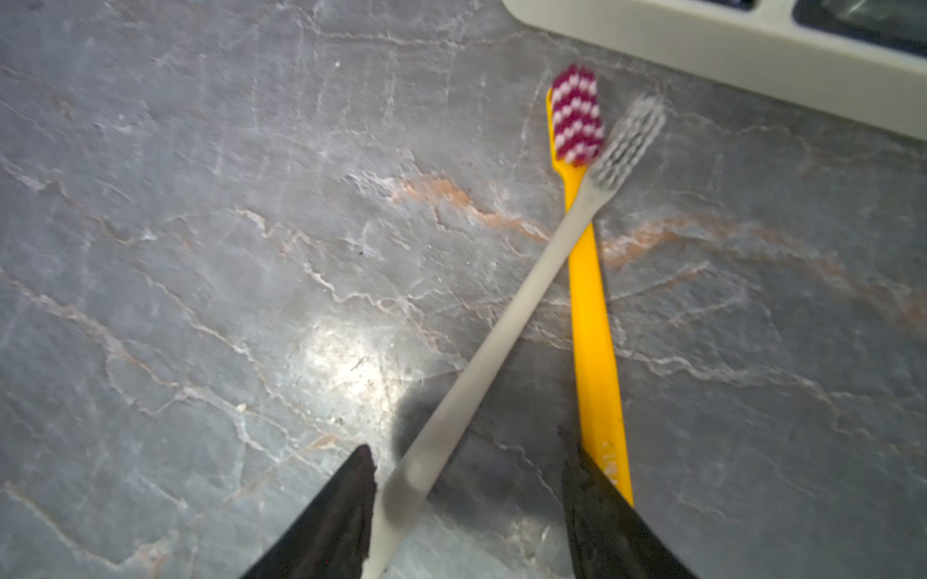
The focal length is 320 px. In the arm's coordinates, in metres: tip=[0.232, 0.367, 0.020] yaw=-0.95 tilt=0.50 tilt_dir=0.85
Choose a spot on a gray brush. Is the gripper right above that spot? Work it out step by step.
Gray brush: at (502, 321)
Where the gripper would land: (471, 451)
Error right in the picture: about 0.010 m
Error up in the picture: about 0.040 m
Picture right, in the arm's axes = (cos(yaw), sin(yaw)) = (cos(-0.95), sin(-0.95)) = (0.582, -0.813)
Picture up, in the arm's axes = (-sin(yaw), cos(yaw)) = (0.813, 0.582)
Move = error right * picture right + error up * picture up = 0.010 * (0.582, -0.813) + 0.040 * (0.813, 0.582) = (0.038, 0.015) m
Goal = tip + move = (0.232, 0.367) + (0.038, 0.015) = (0.270, 0.382) m
Distance to move = sqrt(0.038^2 + 0.015^2) = 0.041 m
Lined up (within 0.02 m)? 0.041 >= 0.02, so no
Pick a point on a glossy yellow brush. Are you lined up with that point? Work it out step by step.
Glossy yellow brush: at (594, 340)
Where the gripper would land: (471, 451)
Error right in the picture: about 0.036 m
Error up in the picture: about 0.035 m
Picture right, in the arm's axes = (cos(yaw), sin(yaw)) = (cos(-0.95), sin(-0.95)) = (0.582, -0.813)
Picture up, in the arm's axes = (-sin(yaw), cos(yaw)) = (0.813, 0.582)
Move = error right * picture right + error up * picture up = 0.036 * (0.582, -0.813) + 0.035 * (0.813, 0.582) = (0.049, -0.009) m
Goal = tip + move = (0.232, 0.367) + (0.049, -0.009) = (0.281, 0.358) m
Distance to move = sqrt(0.049^2 + (-0.009)^2) = 0.050 m
Lined up (within 0.02 m)? 0.050 >= 0.02, so no
